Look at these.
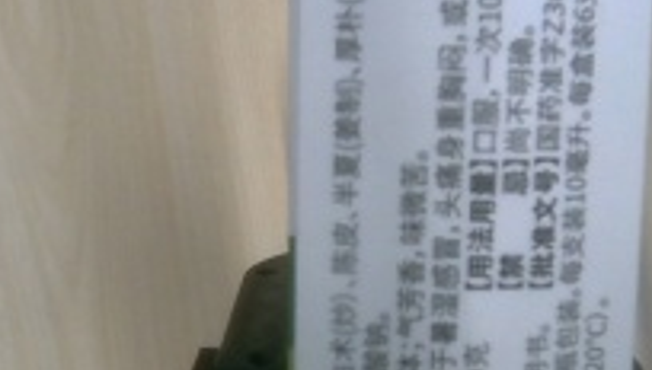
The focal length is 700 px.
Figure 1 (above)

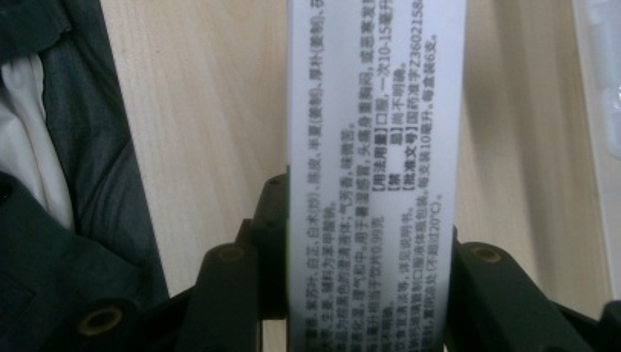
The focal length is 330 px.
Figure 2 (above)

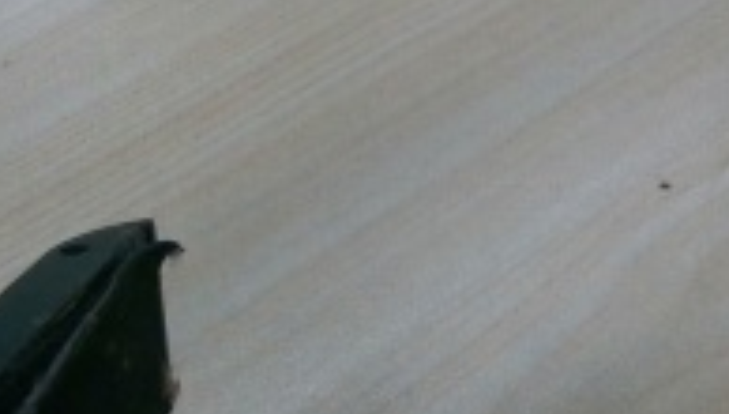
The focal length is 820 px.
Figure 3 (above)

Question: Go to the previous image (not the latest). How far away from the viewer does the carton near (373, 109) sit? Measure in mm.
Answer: Close to 60mm.

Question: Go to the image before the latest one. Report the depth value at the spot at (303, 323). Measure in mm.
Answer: It's roughly 67mm from the lens.

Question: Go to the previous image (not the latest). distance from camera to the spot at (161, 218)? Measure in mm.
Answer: It's 167mm away.

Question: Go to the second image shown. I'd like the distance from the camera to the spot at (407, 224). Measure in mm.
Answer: Close to 64mm.

